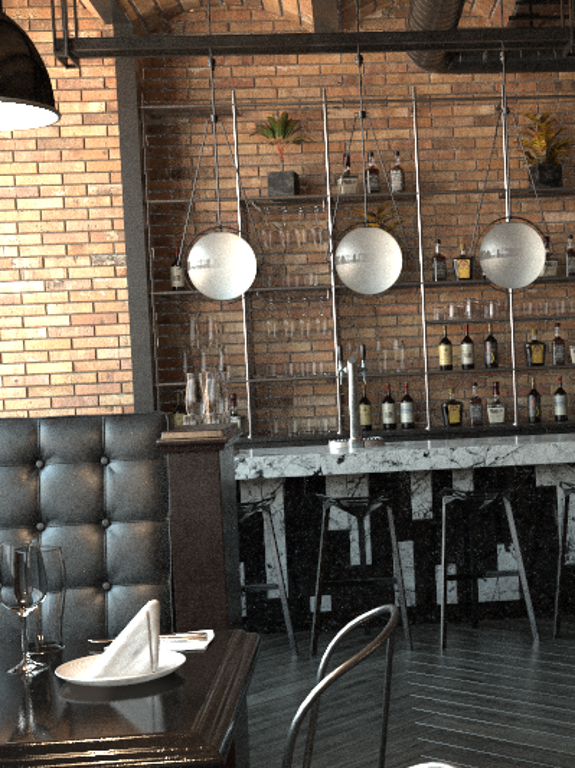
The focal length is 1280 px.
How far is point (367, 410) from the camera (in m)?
8.247
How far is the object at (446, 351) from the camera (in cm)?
832.3
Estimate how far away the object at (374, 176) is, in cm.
823.0
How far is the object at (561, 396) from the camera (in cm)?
840.7
